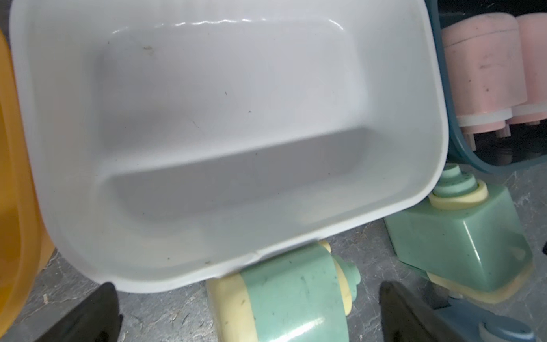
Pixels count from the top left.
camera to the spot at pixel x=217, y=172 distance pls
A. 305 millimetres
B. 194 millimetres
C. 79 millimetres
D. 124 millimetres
B
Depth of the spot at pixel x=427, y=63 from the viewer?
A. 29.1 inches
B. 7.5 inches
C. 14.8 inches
B
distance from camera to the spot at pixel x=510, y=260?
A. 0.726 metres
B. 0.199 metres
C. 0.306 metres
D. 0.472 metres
B
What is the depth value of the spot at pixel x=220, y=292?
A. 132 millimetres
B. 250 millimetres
A
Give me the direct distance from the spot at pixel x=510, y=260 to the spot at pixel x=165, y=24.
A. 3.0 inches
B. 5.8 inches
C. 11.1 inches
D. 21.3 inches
C
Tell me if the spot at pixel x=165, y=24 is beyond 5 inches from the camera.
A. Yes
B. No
A
